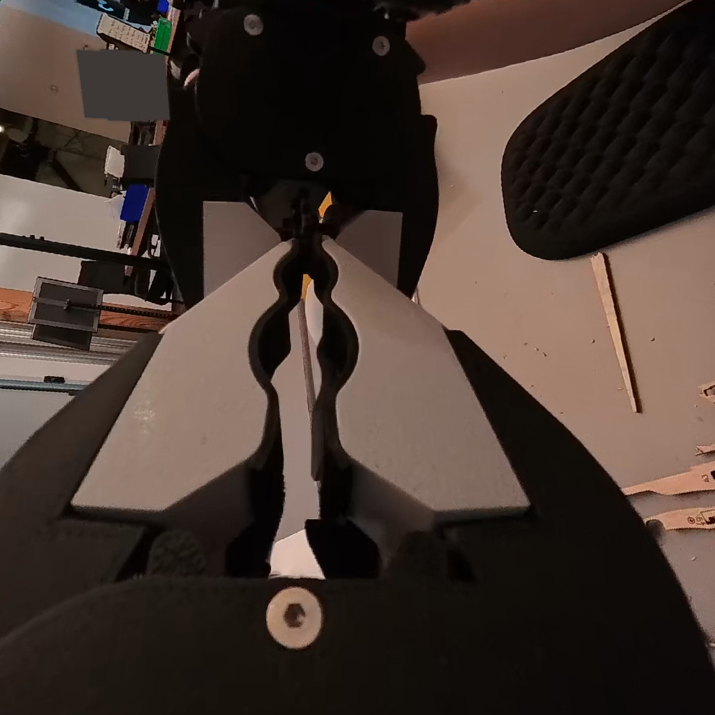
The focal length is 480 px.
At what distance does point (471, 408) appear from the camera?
0.274ft

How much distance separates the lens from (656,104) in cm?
28.9

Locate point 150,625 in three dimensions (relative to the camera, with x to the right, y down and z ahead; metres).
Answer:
(-0.022, 0.027, 0.053)

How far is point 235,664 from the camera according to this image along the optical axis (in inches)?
2.01

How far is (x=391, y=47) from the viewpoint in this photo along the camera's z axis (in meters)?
0.140

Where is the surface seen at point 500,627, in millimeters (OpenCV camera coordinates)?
(14, 27, 56)

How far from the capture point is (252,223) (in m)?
0.143

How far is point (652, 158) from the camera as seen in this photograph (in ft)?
0.951

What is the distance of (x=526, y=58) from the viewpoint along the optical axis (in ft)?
0.866

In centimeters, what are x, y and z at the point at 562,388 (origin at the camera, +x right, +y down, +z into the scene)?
(14.0, 1.7, 35.6)

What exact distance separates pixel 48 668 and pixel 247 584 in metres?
0.020

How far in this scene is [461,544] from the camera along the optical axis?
67 millimetres

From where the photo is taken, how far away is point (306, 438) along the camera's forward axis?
2.226ft
